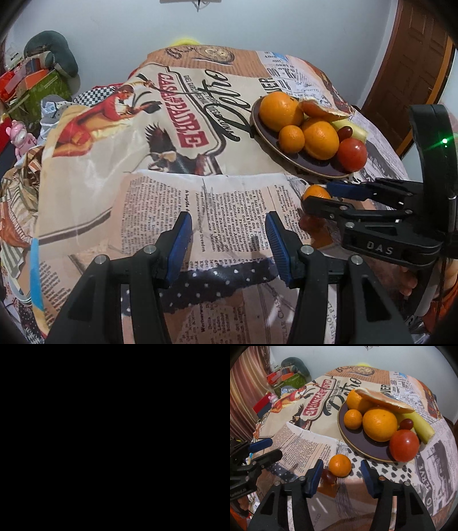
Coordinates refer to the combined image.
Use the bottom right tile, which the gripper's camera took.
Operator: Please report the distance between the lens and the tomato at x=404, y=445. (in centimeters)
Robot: about 9.3 cm
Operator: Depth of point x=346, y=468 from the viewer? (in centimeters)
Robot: about 12.0 cm
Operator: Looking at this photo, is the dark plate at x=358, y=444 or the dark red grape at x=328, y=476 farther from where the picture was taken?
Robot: the dark plate
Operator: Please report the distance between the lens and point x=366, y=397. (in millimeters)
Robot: about 121 mm
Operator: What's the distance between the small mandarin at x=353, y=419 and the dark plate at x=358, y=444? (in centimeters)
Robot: about 4.4 cm
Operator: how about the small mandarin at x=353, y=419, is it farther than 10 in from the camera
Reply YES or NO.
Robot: NO
